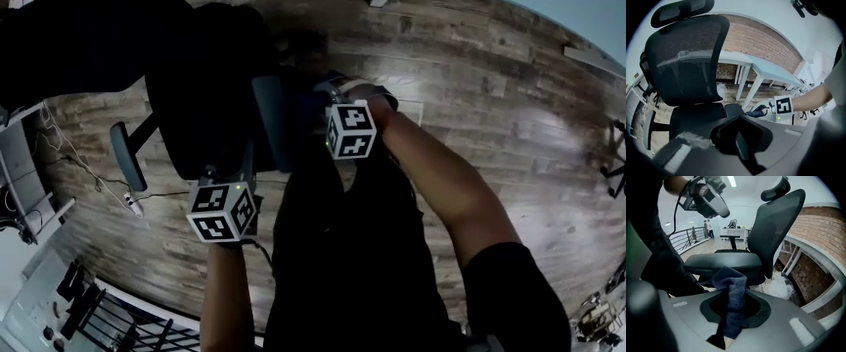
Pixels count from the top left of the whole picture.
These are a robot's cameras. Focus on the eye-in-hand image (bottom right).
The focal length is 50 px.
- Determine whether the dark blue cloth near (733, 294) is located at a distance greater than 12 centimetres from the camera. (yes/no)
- no
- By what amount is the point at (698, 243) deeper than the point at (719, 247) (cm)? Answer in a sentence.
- The camera's distance to the point at (698, 243) is greater than its distance to the point at (719, 247) by 51 centimetres.
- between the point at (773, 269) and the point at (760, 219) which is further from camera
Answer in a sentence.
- Of the point at (773, 269) and the point at (760, 219), the one with the larger depth is the point at (773, 269).
